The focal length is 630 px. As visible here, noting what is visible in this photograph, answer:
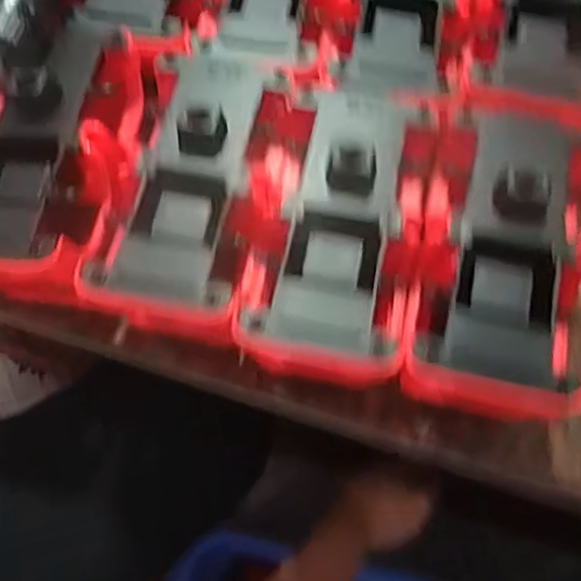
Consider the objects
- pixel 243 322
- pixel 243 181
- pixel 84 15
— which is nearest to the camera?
pixel 243 322

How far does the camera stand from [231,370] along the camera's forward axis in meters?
0.38

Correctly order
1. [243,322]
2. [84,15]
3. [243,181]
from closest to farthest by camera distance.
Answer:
[243,322], [243,181], [84,15]

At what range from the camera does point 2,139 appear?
0.33 metres

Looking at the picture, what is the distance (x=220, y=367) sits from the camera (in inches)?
14.79

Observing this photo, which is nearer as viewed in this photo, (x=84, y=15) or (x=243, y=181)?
(x=243, y=181)

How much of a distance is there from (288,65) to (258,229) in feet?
0.35

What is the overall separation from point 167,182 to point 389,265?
0.394ft

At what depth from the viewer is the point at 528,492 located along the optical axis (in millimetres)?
356

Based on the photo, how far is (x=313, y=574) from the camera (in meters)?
0.44

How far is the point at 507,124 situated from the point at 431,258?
0.291ft

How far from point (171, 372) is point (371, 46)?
0.728 ft

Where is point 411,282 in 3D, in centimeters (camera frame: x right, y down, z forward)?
(5.6, -0.4, 29.7)

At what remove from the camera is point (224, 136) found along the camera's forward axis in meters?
0.33

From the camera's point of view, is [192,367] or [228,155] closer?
[228,155]

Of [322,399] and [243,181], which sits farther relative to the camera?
[322,399]

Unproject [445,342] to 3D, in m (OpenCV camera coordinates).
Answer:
(0.069, 0.023, 0.283)

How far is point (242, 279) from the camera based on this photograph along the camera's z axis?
0.30 meters

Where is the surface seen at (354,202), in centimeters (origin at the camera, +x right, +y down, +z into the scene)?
(3.2, -4.4, 31.3)

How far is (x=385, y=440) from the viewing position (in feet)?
1.21

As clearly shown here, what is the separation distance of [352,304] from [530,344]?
0.08 m

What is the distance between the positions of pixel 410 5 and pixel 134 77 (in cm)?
16.6

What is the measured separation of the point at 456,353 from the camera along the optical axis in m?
0.28
